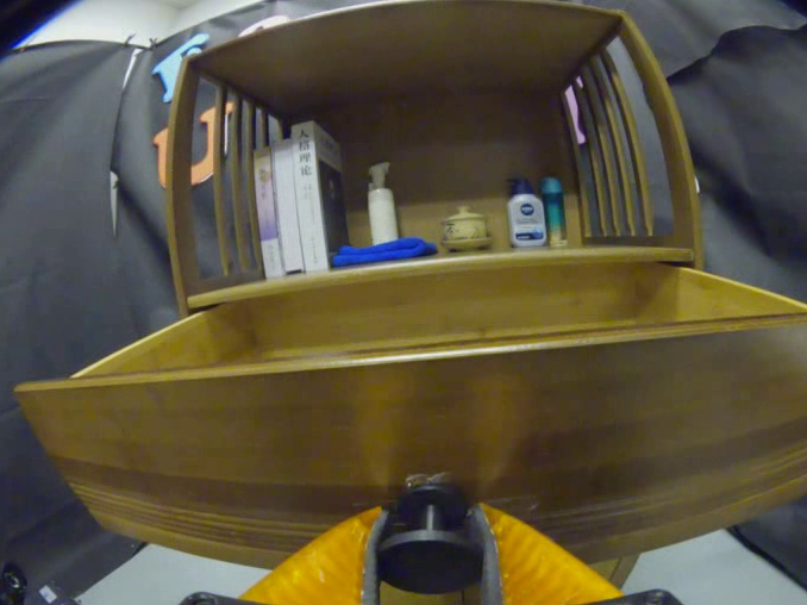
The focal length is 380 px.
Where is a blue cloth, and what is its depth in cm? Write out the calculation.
Position in the image: (412, 247)
Edges: (332, 257), (433, 244)
Span in pixels = sqrt((433 - 332)**2 + (257 - 244)**2) = 102 px
Real span ~ 14.8 cm
Depth = focal length * real span / span in pixels = 380 * 14.8 / 102 = 55.1 cm
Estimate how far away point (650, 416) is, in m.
0.133
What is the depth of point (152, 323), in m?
0.944
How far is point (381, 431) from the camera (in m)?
0.135
